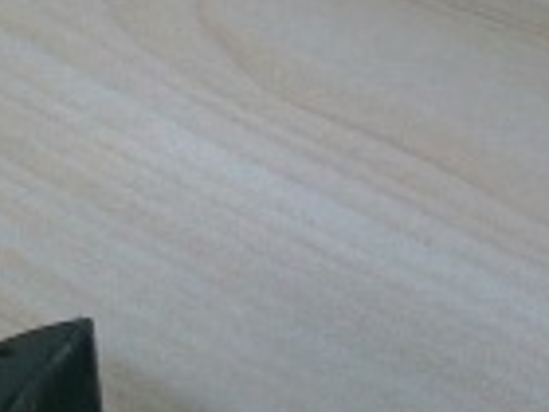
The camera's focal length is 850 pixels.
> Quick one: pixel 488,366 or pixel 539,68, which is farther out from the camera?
pixel 539,68
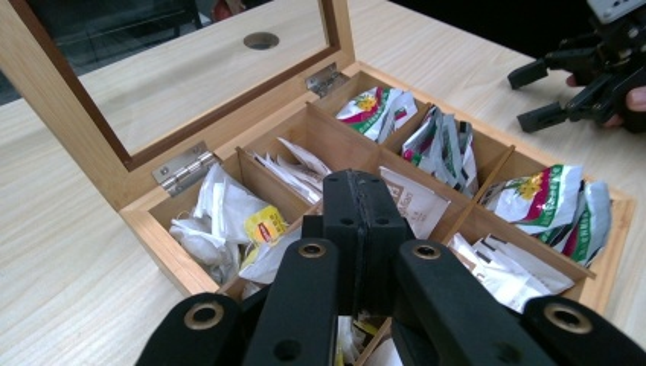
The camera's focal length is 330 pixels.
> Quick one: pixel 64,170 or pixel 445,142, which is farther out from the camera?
pixel 64,170
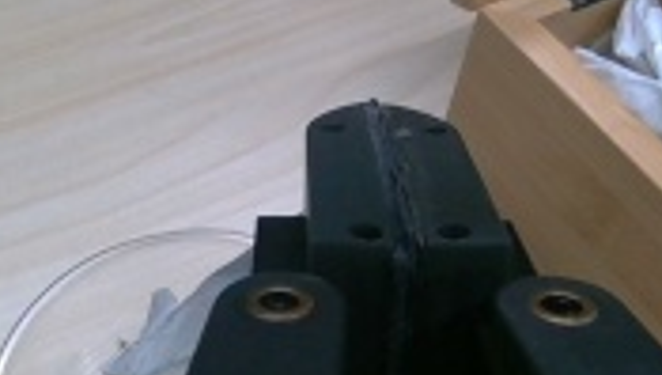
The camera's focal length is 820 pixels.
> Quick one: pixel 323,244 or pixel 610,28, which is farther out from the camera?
pixel 610,28
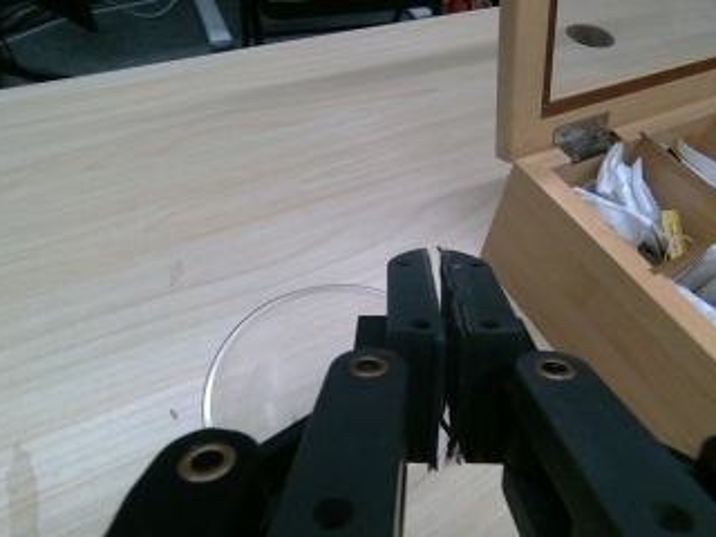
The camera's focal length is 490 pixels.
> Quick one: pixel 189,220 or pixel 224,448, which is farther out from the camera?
pixel 189,220
